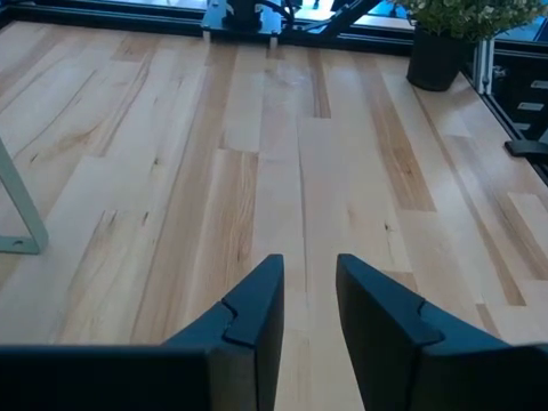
Report the depth difference of the surface at (262,75) with respect to the surface at (115,308). Use mm. Answer: 265 mm.
Report the depth difference of the surface at (137,32) with respect to the surface at (258,248). Use mm. Answer: 292 mm.
Report the depth difference of the surface at (209,26) with respect to the surface at (466,187). Use mm. Answer: 200 mm.
Give the depth of the surface at (351,65) relative to the camera. Use mm. Answer: 574 mm.
Measure the straight-line distance from the surface at (115,308) to the surface at (466,187). Use mm. Answer: 350 mm.
Let me check the distance from the surface at (351,65) to the surface at (262,75). Use mm. Answer: 150 mm.
